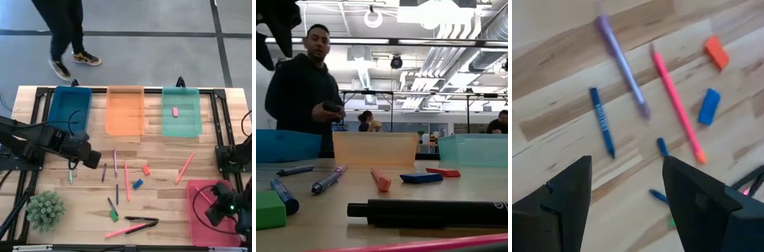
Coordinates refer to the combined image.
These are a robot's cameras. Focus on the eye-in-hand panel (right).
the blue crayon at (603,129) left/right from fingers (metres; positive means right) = -0.020
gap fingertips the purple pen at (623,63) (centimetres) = 18.2
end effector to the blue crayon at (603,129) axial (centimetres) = 15.5
